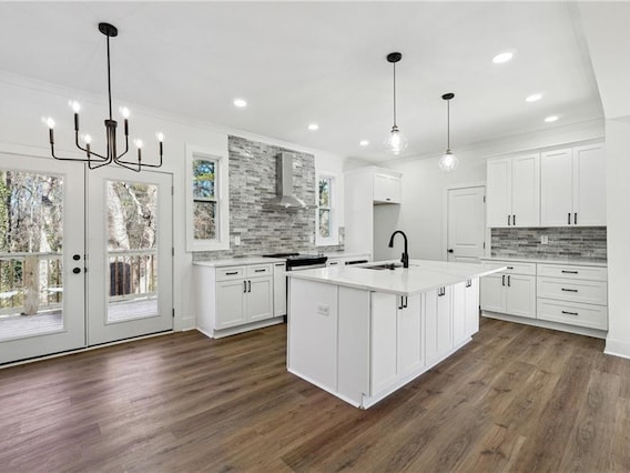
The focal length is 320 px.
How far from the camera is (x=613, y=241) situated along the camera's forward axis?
3.48 metres

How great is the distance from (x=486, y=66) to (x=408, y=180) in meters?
3.46

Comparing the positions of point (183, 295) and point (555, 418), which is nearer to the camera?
point (555, 418)

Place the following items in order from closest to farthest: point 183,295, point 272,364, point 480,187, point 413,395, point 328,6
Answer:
point 328,6 < point 413,395 < point 272,364 < point 183,295 < point 480,187

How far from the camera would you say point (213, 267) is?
12.5 ft

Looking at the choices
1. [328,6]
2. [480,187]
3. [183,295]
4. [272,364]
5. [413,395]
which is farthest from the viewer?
[480,187]

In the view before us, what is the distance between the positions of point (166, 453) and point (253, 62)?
3.02 meters

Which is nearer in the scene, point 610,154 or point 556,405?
point 556,405

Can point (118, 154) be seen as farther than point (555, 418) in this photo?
Yes

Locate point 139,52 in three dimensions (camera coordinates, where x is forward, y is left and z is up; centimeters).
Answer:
(266, 150, 157)

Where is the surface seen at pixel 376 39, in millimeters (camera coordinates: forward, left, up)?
(2515, -482, 1551)

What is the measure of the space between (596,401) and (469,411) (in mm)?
1024

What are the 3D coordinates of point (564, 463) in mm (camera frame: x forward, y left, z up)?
(1806, -1380, -1259)

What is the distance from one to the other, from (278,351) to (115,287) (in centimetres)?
204

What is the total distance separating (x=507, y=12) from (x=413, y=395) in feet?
9.40

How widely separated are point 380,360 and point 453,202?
13.7 feet

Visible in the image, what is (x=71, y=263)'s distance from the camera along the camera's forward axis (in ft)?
10.8

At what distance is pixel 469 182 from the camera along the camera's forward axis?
18.1 ft

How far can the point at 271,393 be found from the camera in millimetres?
2527

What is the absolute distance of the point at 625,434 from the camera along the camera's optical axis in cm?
207

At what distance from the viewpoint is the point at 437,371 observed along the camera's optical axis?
298 centimetres

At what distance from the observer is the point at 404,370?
2.60 metres

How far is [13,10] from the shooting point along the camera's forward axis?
2127mm
